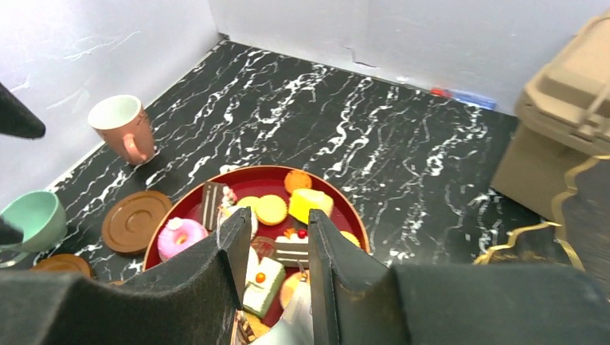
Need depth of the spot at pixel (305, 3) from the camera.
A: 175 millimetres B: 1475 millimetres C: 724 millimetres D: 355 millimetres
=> C
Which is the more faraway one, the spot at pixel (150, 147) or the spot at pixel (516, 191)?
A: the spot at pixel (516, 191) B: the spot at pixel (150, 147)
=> B
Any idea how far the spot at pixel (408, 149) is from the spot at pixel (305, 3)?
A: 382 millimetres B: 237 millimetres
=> A
